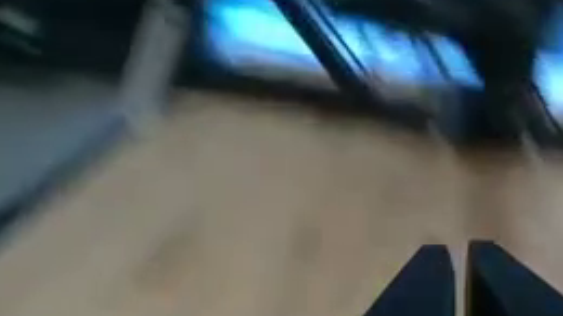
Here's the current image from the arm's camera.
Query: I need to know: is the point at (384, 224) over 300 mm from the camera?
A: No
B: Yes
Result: B
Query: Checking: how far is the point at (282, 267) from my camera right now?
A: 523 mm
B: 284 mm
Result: A
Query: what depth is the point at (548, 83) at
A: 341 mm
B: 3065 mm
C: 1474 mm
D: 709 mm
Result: D
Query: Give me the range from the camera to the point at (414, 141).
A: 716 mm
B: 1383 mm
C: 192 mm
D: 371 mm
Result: A
